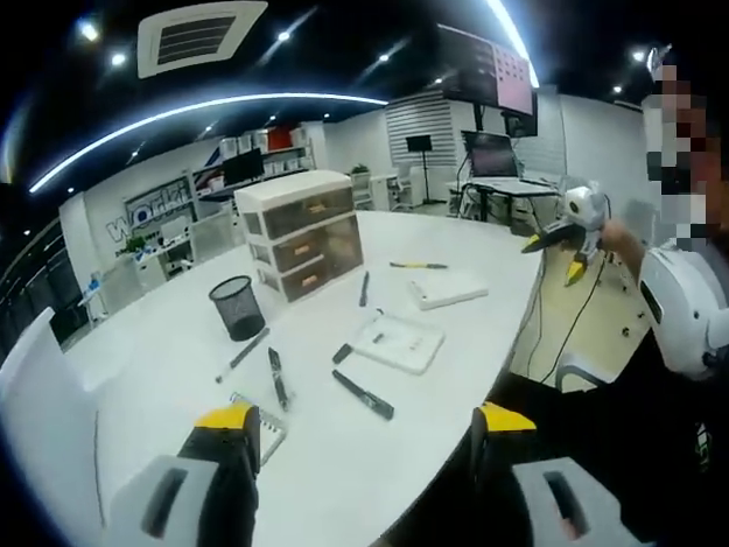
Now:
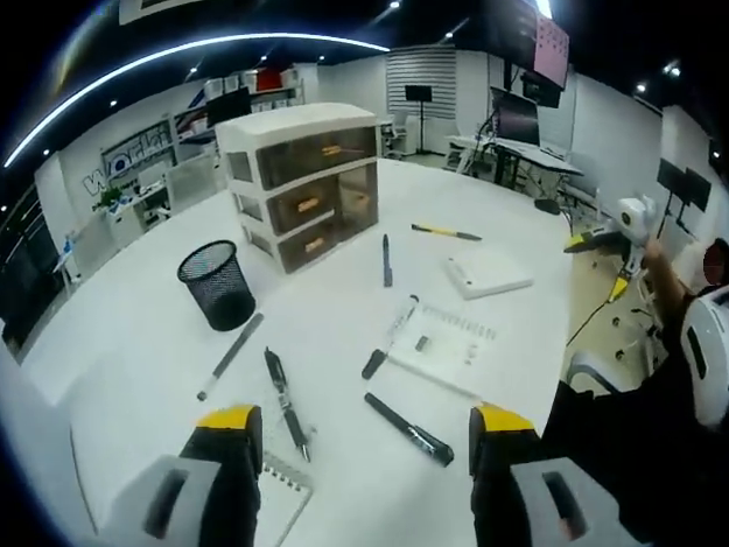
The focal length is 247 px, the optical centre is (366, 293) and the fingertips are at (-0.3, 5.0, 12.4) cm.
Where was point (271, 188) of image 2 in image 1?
[275, 238]
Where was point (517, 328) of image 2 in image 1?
[465, 327]
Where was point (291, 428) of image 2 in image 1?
[278, 392]
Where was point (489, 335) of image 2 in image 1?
[437, 332]
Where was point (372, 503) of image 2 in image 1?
[328, 443]
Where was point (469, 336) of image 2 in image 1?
[419, 333]
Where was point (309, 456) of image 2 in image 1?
[287, 409]
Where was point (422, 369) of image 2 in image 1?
[378, 355]
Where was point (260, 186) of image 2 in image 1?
[267, 237]
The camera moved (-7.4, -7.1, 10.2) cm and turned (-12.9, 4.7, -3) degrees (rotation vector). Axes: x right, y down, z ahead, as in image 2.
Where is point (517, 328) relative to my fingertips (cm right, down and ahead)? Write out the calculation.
Match in image 1: (465, 327)
Lens distortion: too large to triangulate
Estimated depth ≈ 28.1 cm
Right of the camera ≈ 20.0 cm
Down from the camera ≈ 4.6 cm
From the fingertips = (right, down, depth) - fingertips = (20.0, 4.6, 28.1) - (-0.3, 5.0, 12.4) = (20.3, -0.4, 15.7) cm
Would the fingertips close on that exact spot? no
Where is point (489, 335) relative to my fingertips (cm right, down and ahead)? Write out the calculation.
Match in image 1: (437, 332)
Lens distortion: too large to triangulate
Estimated depth ≈ 26.3 cm
Right of the camera ≈ 14.5 cm
Down from the camera ≈ 4.9 cm
From the fingertips = (right, down, depth) - fingertips = (14.5, 4.9, 26.3) - (-0.3, 5.0, 12.4) = (14.8, -0.1, 13.9) cm
Would the fingertips close on that exact spot? no
